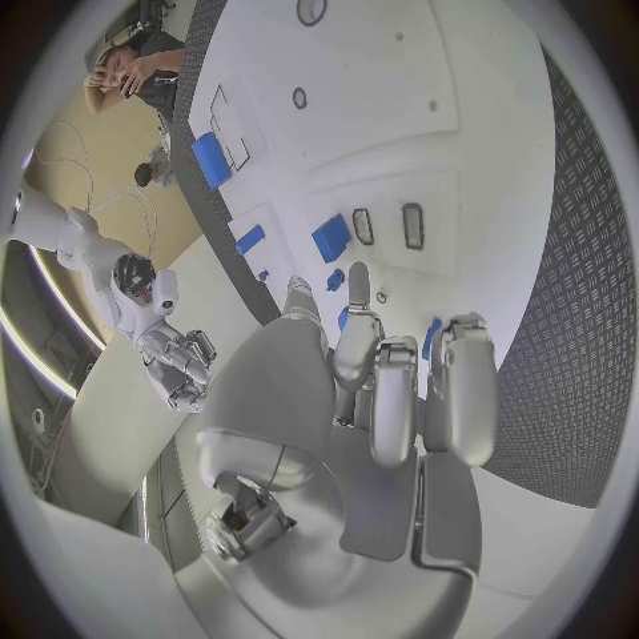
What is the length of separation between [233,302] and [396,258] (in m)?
1.569

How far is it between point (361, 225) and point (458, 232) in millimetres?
65

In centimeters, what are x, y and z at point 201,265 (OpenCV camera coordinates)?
(-95.3, -36.0, 120.8)

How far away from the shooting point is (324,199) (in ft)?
0.424

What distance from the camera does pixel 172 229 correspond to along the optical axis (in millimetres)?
1044

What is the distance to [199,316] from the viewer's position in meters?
1.265

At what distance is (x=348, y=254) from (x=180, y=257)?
150.1 centimetres

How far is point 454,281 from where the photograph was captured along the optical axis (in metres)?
0.100

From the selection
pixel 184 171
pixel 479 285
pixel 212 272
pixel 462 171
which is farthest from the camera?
pixel 212 272

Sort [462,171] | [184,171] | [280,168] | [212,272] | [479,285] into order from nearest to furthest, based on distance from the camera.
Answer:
[462,171] → [479,285] → [280,168] → [184,171] → [212,272]

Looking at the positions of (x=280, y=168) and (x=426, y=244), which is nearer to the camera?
(x=426, y=244)

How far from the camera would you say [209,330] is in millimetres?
1347

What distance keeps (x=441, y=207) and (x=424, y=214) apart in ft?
0.037

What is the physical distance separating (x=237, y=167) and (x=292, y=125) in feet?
0.267

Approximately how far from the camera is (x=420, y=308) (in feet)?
0.443

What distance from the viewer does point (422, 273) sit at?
0.114 meters

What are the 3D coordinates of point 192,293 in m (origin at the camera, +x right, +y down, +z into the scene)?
(-1.024, -0.183, 1.195)

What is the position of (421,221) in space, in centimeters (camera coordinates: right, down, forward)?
(5.7, -4.7, 8.9)

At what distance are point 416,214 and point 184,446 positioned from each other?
174.5 cm

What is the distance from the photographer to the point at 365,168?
0.311ft

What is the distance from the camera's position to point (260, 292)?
0.438 meters

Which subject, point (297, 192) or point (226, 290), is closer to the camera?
point (297, 192)
